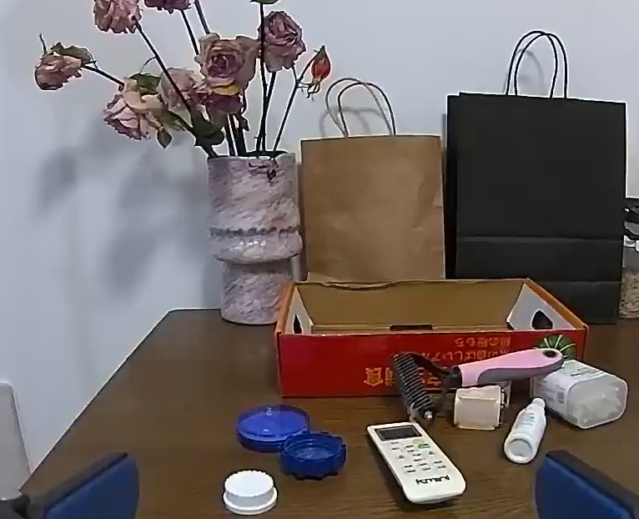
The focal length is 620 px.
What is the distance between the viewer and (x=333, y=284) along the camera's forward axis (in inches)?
33.10

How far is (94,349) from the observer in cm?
103.0

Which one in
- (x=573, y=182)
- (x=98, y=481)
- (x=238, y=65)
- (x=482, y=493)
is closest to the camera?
(x=98, y=481)

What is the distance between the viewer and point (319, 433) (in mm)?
512

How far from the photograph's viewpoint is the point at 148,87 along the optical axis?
2.663 ft

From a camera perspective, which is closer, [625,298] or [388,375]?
[388,375]

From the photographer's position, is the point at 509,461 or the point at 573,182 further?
the point at 573,182

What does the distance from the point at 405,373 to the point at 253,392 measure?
17.8 centimetres

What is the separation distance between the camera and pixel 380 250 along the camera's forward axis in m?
0.893

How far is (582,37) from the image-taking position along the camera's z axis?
886mm

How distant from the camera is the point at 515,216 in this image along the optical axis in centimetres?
83.5

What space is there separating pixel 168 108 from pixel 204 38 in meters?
0.177

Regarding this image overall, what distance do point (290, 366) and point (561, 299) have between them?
440mm

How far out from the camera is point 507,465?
48.2 cm

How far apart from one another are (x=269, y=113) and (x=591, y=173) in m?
0.484

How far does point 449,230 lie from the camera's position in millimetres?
886

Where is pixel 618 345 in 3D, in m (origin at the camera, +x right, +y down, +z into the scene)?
(0.399, 0.110, 0.758)

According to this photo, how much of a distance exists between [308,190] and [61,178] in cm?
41.9

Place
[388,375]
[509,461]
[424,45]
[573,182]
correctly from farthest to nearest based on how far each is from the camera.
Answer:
[424,45] → [573,182] → [388,375] → [509,461]

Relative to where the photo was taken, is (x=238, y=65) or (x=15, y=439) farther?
(x=15, y=439)

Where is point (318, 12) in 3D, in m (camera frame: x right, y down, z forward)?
(-0.004, -0.378, 0.902)

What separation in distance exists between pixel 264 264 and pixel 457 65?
42.1 centimetres

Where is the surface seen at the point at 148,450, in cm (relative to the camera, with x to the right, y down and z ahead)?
(-15.5, 16.9, 52.7)
